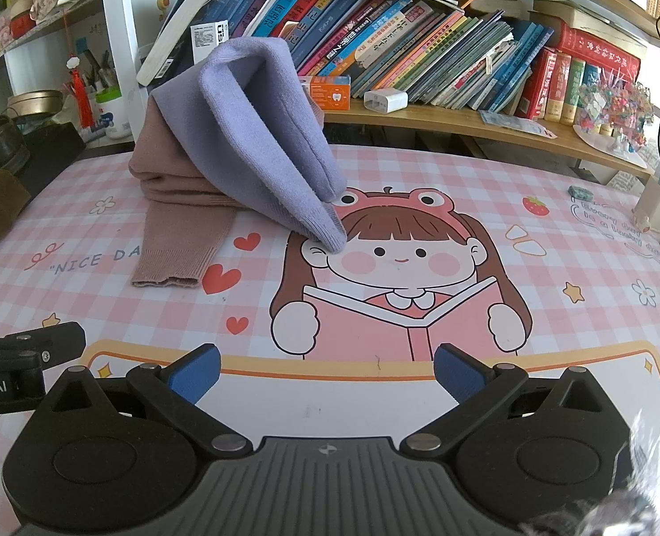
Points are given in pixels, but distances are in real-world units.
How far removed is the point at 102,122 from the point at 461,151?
2.281 ft

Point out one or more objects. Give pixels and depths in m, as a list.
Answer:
- lilac garment (257, 140): 0.246 m
- bookshelf (448, 118): 0.432 m

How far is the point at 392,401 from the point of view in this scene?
0.19 meters

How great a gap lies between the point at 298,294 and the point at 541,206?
12.49 inches

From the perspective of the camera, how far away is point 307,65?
1.432 feet

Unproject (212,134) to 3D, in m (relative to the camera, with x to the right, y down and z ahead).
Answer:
(-0.106, -0.121, 0.269)

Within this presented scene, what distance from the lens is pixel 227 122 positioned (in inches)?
8.83

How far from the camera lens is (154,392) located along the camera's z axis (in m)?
0.07

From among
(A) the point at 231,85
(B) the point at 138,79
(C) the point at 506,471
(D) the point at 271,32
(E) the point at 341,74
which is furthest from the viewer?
(E) the point at 341,74

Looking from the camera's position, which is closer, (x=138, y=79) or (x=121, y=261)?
(x=121, y=261)

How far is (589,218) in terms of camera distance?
0.34 meters

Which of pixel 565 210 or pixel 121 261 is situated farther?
pixel 565 210

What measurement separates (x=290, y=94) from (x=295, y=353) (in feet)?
0.68

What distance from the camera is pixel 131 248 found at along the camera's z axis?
0.29 metres

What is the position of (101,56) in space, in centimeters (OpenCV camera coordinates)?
(-53.3, -49.6, 51.4)

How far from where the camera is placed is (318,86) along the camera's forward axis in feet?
1.36

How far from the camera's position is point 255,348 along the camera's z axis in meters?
0.22

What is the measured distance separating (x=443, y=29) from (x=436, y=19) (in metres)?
0.02
